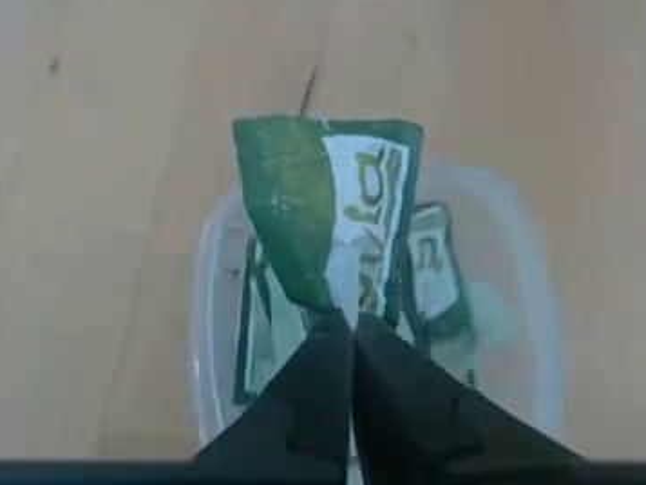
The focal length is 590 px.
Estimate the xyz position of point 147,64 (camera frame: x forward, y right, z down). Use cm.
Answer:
(20.3, -6.2, -6.3)

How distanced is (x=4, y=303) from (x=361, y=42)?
0.156 meters

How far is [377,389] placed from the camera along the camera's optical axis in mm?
79

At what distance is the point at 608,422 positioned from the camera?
20.3cm

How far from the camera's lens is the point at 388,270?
4.18 inches

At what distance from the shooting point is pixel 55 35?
0.199 m

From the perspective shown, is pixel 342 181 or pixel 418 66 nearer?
pixel 342 181

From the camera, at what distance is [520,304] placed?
155mm

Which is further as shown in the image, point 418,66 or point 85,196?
point 418,66

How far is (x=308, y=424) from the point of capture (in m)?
0.067

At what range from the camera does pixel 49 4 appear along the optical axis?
0.662ft

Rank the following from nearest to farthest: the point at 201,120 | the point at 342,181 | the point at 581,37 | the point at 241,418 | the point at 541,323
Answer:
the point at 241,418, the point at 342,181, the point at 541,323, the point at 201,120, the point at 581,37

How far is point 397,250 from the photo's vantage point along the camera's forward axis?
107 mm

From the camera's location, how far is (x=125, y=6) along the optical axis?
0.208 meters

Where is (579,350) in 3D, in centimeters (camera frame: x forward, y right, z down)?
(20.8, 8.9, 3.8)

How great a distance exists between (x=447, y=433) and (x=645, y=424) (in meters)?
0.176

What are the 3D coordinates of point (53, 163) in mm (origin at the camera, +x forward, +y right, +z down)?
(186, -88, -26)

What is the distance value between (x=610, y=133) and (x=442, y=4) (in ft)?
0.275

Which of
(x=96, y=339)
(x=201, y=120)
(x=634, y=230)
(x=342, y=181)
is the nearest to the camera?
(x=342, y=181)

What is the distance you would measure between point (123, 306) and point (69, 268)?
0.021m

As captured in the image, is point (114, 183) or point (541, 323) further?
point (114, 183)

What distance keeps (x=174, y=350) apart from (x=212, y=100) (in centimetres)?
8.8
